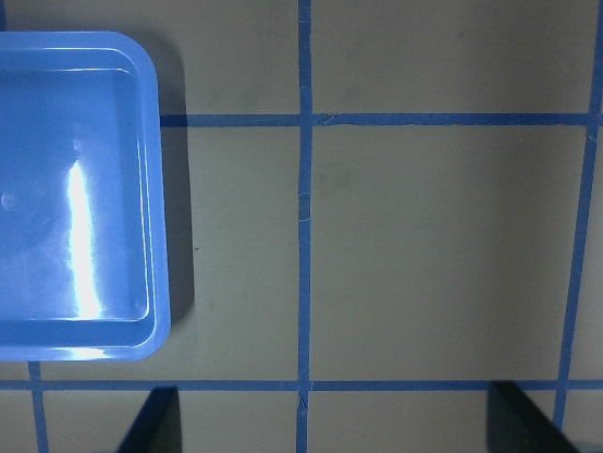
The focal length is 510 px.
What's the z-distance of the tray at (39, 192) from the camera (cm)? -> 42.5 centimetres
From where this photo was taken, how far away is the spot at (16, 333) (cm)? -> 44.1 centimetres
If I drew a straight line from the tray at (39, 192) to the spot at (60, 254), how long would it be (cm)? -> 5.6 centimetres
